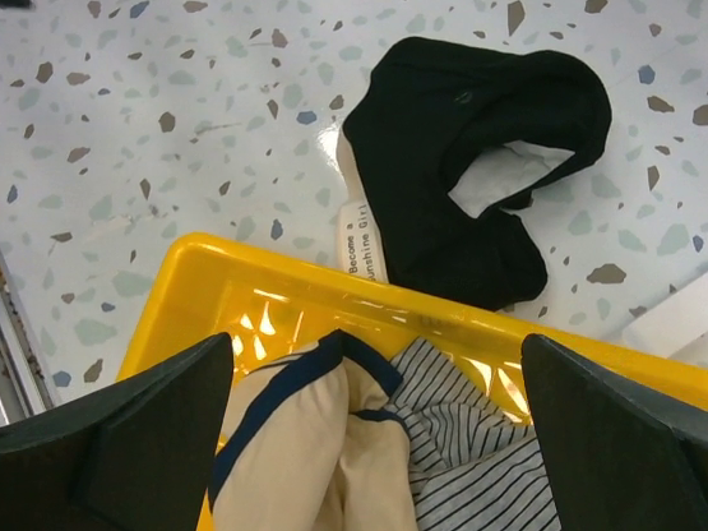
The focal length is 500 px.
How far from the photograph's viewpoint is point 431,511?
241 millimetres

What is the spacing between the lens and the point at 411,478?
25.8 cm

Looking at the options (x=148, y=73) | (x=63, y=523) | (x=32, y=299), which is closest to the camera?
(x=63, y=523)

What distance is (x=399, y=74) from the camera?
0.33 metres

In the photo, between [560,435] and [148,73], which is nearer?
[560,435]

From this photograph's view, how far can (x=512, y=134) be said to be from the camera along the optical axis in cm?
30.4

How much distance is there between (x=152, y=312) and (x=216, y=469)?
0.10 m

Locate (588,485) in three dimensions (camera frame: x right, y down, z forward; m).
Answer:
(0.048, 0.045, 0.098)

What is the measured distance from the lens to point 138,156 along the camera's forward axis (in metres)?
0.42

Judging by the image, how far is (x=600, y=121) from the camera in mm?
301

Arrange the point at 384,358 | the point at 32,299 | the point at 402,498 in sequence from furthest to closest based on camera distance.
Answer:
the point at 32,299
the point at 384,358
the point at 402,498

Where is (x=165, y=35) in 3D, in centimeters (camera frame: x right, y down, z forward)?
(-16.3, -19.9, 44.8)

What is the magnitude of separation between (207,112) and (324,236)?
15.0cm

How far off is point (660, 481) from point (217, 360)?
105 mm

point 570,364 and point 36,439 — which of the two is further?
point 570,364

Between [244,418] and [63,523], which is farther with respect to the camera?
[244,418]

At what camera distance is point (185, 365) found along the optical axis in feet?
0.38

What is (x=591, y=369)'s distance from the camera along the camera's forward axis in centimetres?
10.7

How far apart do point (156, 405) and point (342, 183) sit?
0.965 ft

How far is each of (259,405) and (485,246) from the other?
6.10 inches

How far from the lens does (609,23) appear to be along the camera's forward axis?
37.6cm

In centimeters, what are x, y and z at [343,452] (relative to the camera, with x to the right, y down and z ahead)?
(-0.5, 9.2, 24.3)

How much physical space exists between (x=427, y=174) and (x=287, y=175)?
0.435 feet
